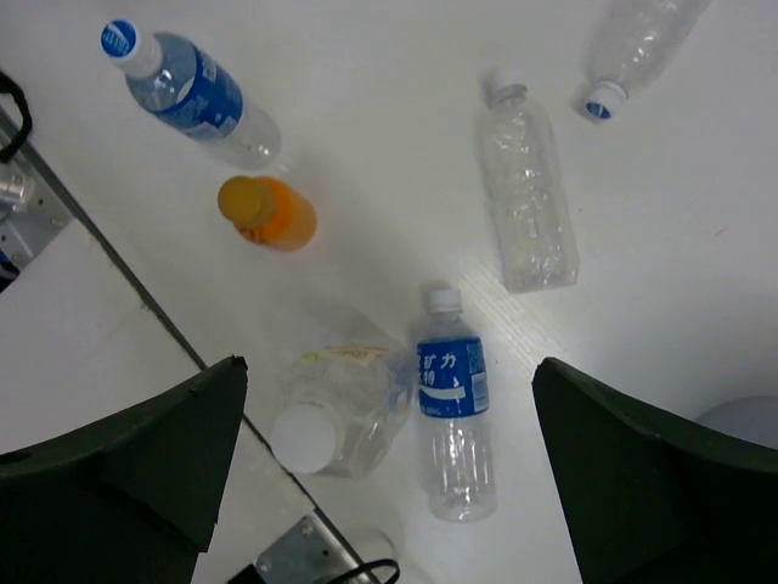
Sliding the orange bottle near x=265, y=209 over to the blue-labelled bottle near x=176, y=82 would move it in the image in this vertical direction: up.
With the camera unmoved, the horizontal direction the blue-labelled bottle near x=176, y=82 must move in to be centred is right.
